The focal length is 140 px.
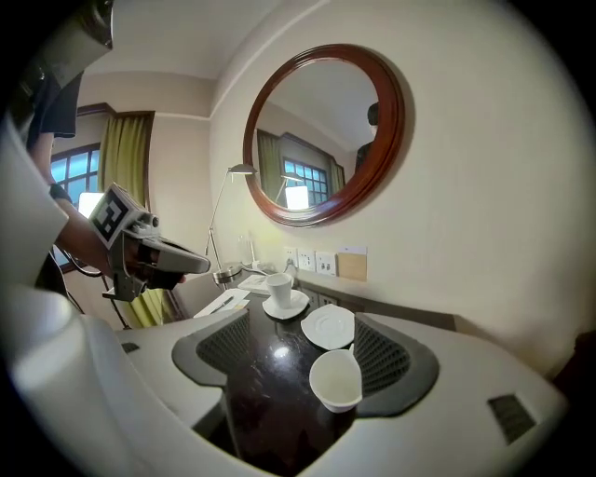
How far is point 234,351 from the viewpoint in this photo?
2.55 inches

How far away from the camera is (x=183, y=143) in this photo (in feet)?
3.115

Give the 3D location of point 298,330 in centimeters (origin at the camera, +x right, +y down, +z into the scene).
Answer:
(-0.3, 23.5, 33.6)

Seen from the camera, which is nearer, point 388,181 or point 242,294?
point 388,181

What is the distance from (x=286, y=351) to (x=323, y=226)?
0.398 m

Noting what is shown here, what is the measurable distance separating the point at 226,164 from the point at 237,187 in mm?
270

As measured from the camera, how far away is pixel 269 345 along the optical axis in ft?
0.966

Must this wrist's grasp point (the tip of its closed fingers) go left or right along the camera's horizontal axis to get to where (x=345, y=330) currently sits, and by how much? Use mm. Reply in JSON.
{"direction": "right", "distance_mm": 119}

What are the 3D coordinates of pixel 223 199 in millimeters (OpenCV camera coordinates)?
(-647, -353, 1074)

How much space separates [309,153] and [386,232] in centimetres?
37.1

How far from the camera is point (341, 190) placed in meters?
0.403

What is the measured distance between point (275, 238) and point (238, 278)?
0.283 metres

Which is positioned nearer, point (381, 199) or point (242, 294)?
point (381, 199)

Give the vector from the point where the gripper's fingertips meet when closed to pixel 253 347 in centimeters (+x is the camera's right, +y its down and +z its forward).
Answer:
(-10.5, 20.7, 18.0)

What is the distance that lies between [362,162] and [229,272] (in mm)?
790

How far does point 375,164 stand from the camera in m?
0.316

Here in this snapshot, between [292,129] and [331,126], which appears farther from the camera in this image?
[292,129]

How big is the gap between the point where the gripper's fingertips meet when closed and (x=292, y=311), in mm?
333

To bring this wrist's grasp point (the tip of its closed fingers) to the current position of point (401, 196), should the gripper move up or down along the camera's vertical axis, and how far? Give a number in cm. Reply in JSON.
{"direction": "up", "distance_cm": 17.3}

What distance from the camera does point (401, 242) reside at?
0.336m

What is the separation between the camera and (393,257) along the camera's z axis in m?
0.359

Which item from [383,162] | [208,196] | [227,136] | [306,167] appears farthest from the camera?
[208,196]

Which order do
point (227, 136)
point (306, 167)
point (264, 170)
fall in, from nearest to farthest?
point (306, 167) → point (264, 170) → point (227, 136)

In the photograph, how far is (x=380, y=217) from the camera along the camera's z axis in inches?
14.31

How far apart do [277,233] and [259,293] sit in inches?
11.55

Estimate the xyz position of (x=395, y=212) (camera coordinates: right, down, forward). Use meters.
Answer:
(0.260, -0.078, 0.334)

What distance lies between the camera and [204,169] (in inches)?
45.08
